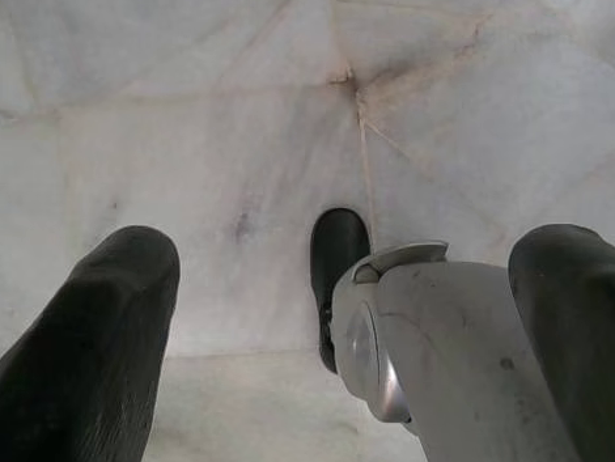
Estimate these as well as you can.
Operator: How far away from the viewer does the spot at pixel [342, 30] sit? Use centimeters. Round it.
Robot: 61 cm
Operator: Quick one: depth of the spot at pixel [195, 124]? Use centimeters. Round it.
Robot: 63 cm
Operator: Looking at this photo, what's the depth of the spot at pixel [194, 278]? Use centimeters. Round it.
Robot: 64 cm
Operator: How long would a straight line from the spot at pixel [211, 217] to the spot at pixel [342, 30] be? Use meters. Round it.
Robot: 0.26 m
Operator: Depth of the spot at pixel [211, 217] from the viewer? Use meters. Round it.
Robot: 0.63 m
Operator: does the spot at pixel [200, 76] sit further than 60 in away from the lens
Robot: No
